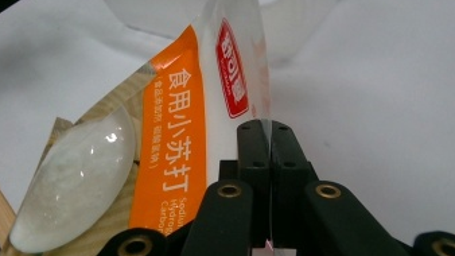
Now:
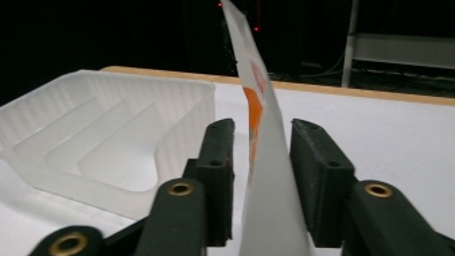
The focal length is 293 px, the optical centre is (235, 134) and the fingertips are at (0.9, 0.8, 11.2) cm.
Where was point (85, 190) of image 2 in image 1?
[183, 16]
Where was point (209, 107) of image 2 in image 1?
out of view
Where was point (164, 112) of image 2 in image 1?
out of view
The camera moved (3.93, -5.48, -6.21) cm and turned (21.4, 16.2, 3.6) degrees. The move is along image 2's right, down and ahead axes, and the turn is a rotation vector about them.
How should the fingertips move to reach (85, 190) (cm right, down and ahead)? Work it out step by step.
In image 1: (183, 16)
Lens distortion: small
With the camera's turn undone = (183, 16) rotated by (-21.4, -16.2, -3.6) degrees = (93, 133)
Shift in y = 133 - 190 = -57 px
Pixels from centre = 133 - 134 = -1 px
Depth = (focal length · move down - pixels from centre · move ahead) / shift = (293 · (-5.48) - (-1) · (-6.21)) / (-57) = (-1605.64 - 6.21) / (-57) = -1611.85 / (-57) = 28.3 cm
Right of the camera ≈ -14.6 cm
Down from the camera ≈ 5.5 cm
From the fingertips = (right, down, depth) - fingertips = (-14.6, 5.5, 28.3) - (0.9, 0.8, 11.2) = (-15.5, 4.7, 17.1) cm
Is that point where the fingertips would close? no
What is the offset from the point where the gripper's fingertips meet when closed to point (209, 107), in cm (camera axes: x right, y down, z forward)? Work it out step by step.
In image 1: out of view, so can't triangulate
Estimated depth ≈ 31.0 cm
Right of the camera = (x - centre x) · depth / focal length = (209 - 235) · 31.0 / 293 = -2.8 cm
Down from the camera = (y - centre y) · depth / focal length = (107 - 134) · 31.0 / 293 = -2.9 cm
From the fingertips = (right, down, depth) - fingertips = (-2.8, -2.9, 31.0) - (0.9, 0.8, 11.2) = (-3.7, -3.7, 19.8) cm
Is that point where the fingertips would close? no
